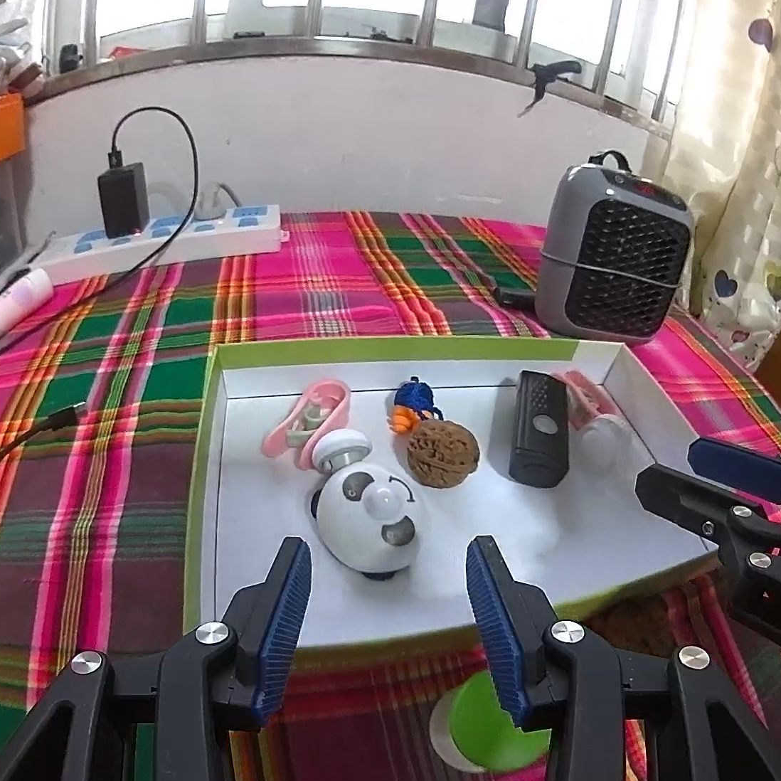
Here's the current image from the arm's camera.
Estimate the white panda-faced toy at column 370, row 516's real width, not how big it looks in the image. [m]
0.038 m

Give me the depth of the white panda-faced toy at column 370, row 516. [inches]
6.3 in

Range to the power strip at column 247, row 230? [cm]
34.0 cm

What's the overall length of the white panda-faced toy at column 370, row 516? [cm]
5.9 cm

